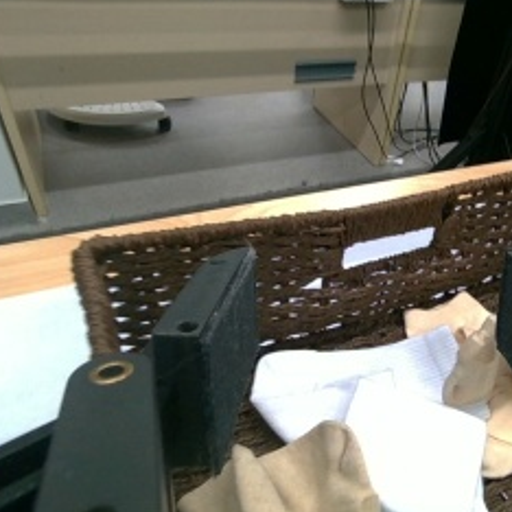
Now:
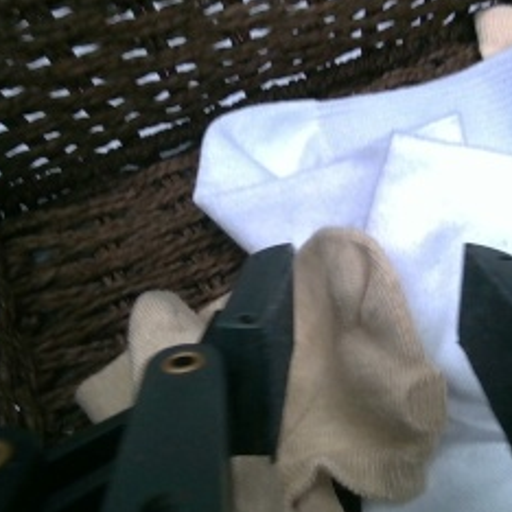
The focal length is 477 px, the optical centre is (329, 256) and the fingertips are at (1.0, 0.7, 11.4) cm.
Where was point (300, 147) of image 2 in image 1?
[307, 377]
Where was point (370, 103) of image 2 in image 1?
[346, 357]
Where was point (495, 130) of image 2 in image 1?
[411, 378]
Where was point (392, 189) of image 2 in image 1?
[356, 406]
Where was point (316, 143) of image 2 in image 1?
[315, 376]
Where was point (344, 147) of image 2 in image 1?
[330, 379]
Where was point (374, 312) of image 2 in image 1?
[348, 462]
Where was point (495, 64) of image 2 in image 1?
[412, 342]
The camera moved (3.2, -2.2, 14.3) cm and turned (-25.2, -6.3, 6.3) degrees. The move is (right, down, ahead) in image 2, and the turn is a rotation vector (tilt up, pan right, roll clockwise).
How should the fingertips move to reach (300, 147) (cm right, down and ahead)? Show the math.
Same point in image 1: (307, 377)
Lens distortion: small
Corrected for the turn = (307, 377) rotated by (25.2, 6.3, -6.3) degrees = (362, 163)
Disparity in x = 362 − 300 = 62 px
Pixels from centre = 362 − 329 = 33 px
Depth = (focal length × move right − pixels from centre × move ahead) ÷ disparity = (477 × 3.2 − 33 × 14.3) ÷ 62 = (1526.4 − 471.9) ÷ 62 = 1054.5 ÷ 62 = 17.0 cm
Right of the camera = (x − centre x) × depth ÷ focal length = (300 − 329) × 17.0 ÷ 477 = -1.0 cm
Down from the camera = (y − centre y) × depth ÷ focal length = (147 − 256) × 17.0 ÷ 477 = -3.9 cm
From the fingertips = (right, down, depth) − fingertips = (-1.0, -3.9, 17.0) − (1.0, 0.7, 11.4) = (-2.0, -4.6, 5.6) cm
Between the fingers? no
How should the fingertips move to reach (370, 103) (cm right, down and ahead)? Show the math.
Same point in image 1: (346, 357)
Lens distortion: small
Corrected for the turn = (346, 357) rotated by (25.2, 6.3, -6.3) degrees = (399, 138)
Disparity in y = 138 − 103 = 35 px
Pixels from centre = 138 − 256 = -118 px
Depth = (focal length × move down − pixels from centre × move ahead) ÷ disparity = (477 × (-2.2) − (-118) × 14.3) ÷ 35 = (-1049.4 − (-1687.4)) ÷ 35 = 638 ÷ 35 = 18.2 cm
Right of the camera = (x − centre x) × depth ÷ focal length = (370 − 329) × 18.2 ÷ 477 = 1.6 cm
Down from the camera = (y − centre y) × depth ÷ focal length = (103 − 256) × 18.2 ÷ 477 = -5.8 cm
From the fingertips = (right, down, depth) − fingertips = (1.6, -5.8, 18.2) − (1.0, 0.7, 11.4) = (0.6, -6.5, 6.8) cm
Between the fingers? no
